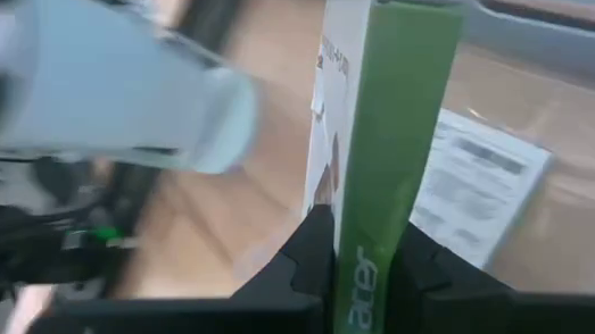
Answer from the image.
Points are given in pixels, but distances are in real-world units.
From the spot at (90, 283) to the spot at (536, 267) it is 0.428 metres.
The distance separating the spot at (212, 114) and the spot at (517, 281) is roughly 0.247 metres.
Of the spot at (90, 283) and the spot at (585, 31), the one in front from the camera's view is the spot at (585, 31).
Seen from the camera, the spot at (536, 267) lies at a depth of 0.180 metres.
The distance from the camera to the spot at (500, 15) is 0.192 metres.
